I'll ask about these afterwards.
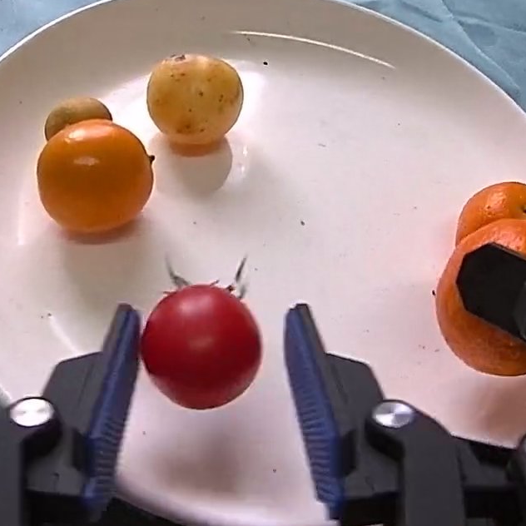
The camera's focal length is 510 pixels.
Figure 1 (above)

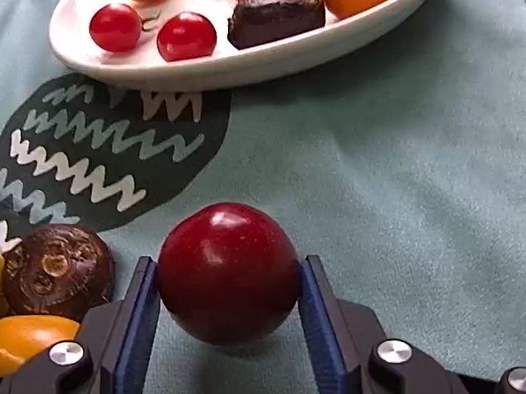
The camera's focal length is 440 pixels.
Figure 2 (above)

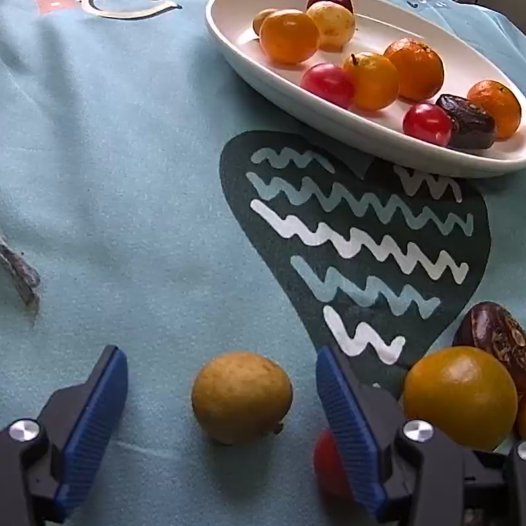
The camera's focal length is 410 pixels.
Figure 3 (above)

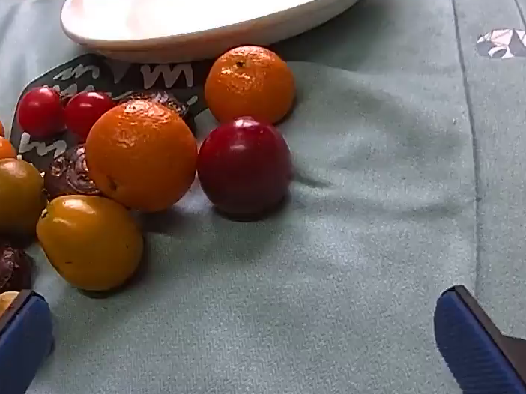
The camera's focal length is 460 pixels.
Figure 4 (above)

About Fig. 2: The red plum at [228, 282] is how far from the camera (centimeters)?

10.5 cm or so.

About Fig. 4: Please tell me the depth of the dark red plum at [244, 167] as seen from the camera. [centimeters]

About 17.7 cm from the camera.

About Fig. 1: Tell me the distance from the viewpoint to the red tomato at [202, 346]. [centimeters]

I'd estimate 11.0 cm.

